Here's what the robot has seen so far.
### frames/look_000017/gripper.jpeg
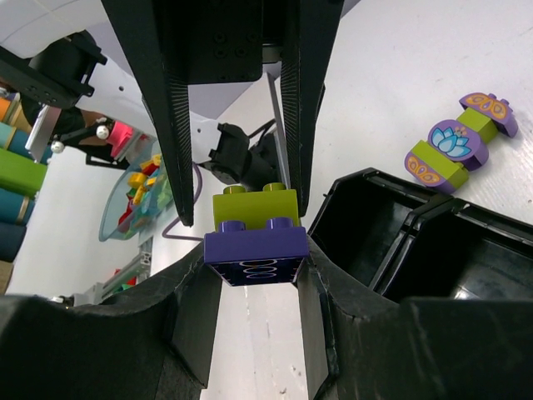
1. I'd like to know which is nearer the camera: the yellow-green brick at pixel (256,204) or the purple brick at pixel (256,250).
The purple brick
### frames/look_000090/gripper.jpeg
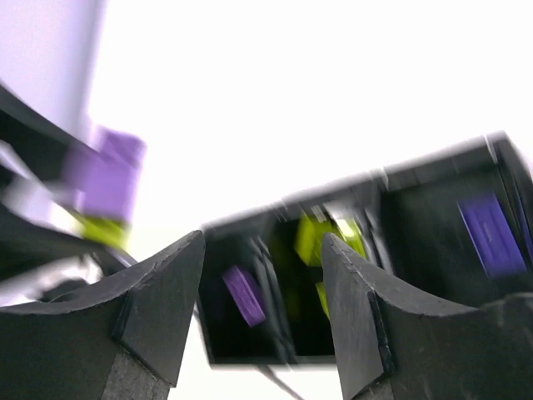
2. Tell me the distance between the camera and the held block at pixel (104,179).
Around 178 millimeters
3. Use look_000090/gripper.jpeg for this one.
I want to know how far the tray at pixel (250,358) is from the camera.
Around 356 millimeters
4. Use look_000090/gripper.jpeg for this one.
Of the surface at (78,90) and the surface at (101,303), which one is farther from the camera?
The surface at (78,90)
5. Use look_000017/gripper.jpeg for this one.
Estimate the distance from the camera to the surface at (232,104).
Around 853 millimeters
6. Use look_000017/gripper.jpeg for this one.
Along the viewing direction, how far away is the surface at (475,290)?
Around 327 millimeters
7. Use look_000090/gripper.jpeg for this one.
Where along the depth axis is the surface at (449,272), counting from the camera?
Around 318 millimeters
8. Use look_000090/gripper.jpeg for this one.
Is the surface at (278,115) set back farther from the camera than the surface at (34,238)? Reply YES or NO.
YES
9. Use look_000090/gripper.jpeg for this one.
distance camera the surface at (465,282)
Around 312 millimeters
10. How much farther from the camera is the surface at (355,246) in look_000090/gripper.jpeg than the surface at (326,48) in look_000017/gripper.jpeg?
207 millimeters
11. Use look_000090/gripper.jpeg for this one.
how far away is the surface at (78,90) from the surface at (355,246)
Around 601 millimeters
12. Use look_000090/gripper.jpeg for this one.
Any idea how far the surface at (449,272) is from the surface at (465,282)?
Around 16 millimeters
